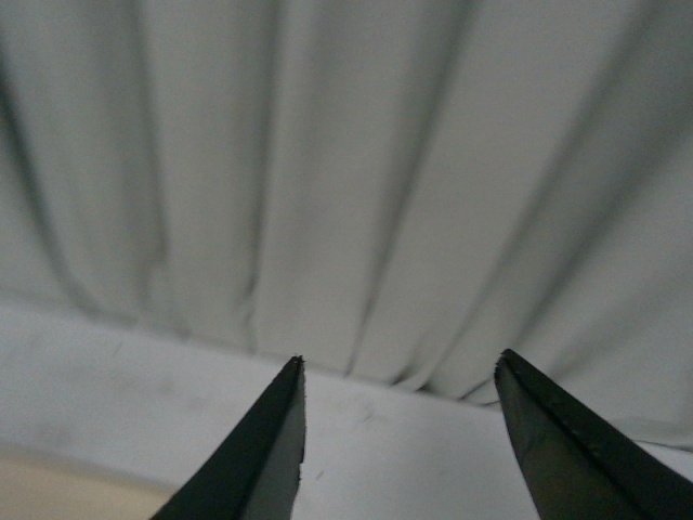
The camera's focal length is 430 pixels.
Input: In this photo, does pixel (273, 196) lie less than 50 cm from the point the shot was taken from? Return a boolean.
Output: true
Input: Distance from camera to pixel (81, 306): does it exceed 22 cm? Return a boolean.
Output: true
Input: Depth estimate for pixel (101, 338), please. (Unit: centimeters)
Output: 43 cm
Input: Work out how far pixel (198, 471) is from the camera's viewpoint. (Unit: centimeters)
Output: 7 cm
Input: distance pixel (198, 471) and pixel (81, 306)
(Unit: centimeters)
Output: 47 cm
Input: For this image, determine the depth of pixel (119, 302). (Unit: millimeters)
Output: 456 mm
